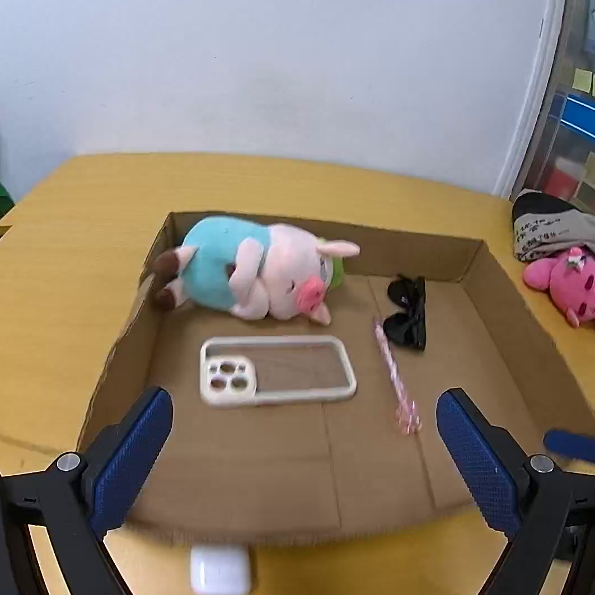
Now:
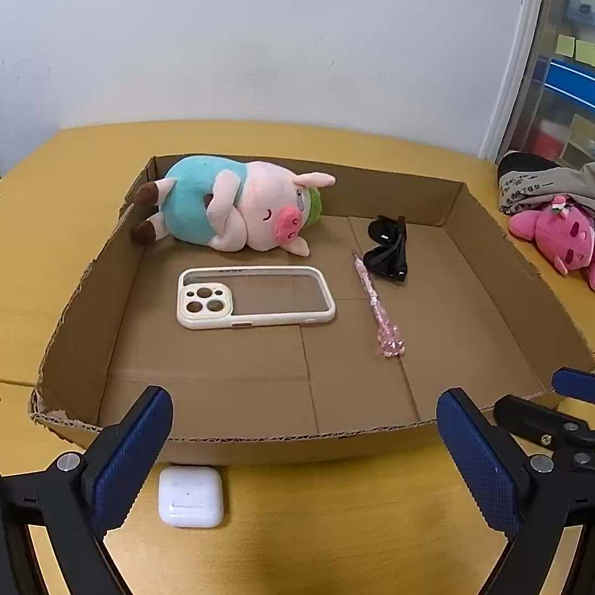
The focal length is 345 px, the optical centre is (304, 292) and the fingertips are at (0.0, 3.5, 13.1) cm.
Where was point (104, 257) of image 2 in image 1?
[127, 340]
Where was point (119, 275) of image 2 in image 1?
[140, 343]
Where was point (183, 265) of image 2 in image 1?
[204, 331]
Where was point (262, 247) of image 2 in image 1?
[284, 316]
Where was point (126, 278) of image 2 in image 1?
[147, 344]
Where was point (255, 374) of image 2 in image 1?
[279, 455]
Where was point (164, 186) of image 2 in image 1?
[185, 254]
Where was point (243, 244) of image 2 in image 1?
[265, 313]
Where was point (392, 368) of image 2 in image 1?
[409, 446]
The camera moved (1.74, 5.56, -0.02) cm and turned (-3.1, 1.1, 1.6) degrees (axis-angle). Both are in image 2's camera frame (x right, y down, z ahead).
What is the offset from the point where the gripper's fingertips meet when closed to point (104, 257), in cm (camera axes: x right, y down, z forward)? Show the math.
In image 1: (127, 340)
Lens distortion: too large to triangulate
Estimated depth ≈ 25.0 cm
Right of the camera ≈ -16.6 cm
Down from the camera ≈ -2.9 cm
From the fingertips = (right, down, depth) - fingertips = (-16.6, -2.9, 25.0) - (0.0, 3.5, 13.1) = (-16.6, -6.4, 11.9) cm
Between the fingers? no
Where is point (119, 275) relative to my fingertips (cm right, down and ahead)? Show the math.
In image 1: (140, 343)
Lens distortion: too large to triangulate
Estimated depth ≈ 28.4 cm
Right of the camera ≈ -17.0 cm
Down from the camera ≈ -1.6 cm
From the fingertips = (right, down, depth) - fingertips = (-17.0, -1.6, 28.4) - (0.0, 3.5, 13.1) = (-17.0, -5.1, 15.3) cm
Between the fingers? no
